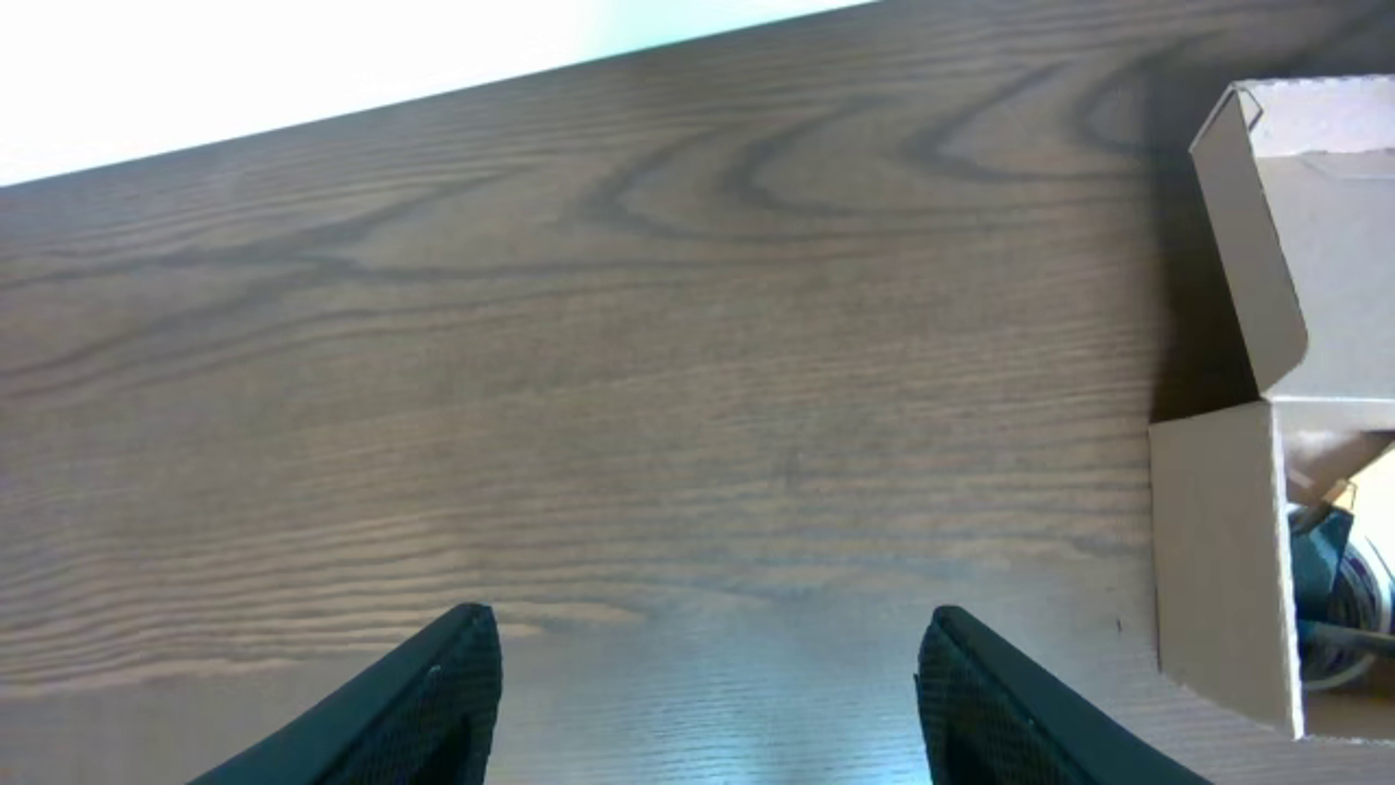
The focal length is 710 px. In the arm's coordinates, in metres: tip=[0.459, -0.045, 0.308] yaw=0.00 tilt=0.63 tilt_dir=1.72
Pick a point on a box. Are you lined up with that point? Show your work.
Box: pixel (1295, 142)
Going straight down, the gripper lands at: (758, 545)
Offset right in the picture ≈ 0.254 m
Offset up in the picture ≈ 0.190 m
Picture right, in the arm's axes = (cos(yaw), sin(yaw)) = (cos(0.00), sin(0.00)) = (1.000, 0.000)
Picture up, in the arm's axes = (-sin(yaw), cos(yaw)) = (0.000, 1.000)
Move = offset right × picture right + offset up × picture up = 0.254 × (1.000, 0.000) + 0.190 × (0.000, 1.000) = (0.254, 0.190) m
Goal = tip + move = (0.459, -0.045) + (0.254, 0.190) = (0.713, 0.145) m
Distance to move = √(0.254² + 0.190²) = 0.317 m
Lined up (within 0.02 m)? 0.317 ≥ 0.02, so no
